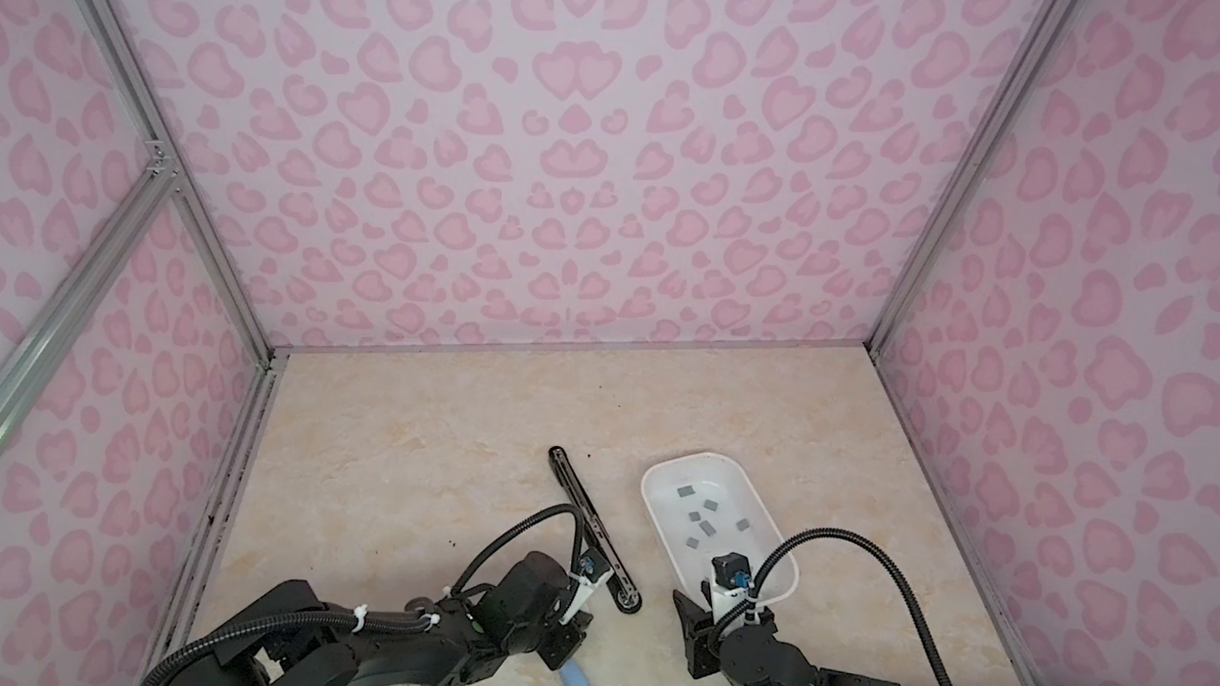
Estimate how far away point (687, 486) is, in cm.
102.5
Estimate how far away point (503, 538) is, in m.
0.664
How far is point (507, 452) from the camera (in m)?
1.083
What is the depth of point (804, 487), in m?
1.032
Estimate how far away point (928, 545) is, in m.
0.972
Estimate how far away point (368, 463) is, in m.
1.074
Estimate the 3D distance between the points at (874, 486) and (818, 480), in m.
0.087
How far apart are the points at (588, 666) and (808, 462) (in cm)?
50.7
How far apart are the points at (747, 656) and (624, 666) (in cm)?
29.4
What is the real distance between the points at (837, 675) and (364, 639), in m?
0.449
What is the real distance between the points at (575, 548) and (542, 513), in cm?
11.0
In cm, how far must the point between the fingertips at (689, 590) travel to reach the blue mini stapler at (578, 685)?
18.5
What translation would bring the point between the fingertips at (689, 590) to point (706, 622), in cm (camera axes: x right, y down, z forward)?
-0.1, 1.2, -8.5
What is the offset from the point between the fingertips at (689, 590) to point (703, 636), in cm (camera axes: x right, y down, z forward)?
-0.9, 1.9, -10.7
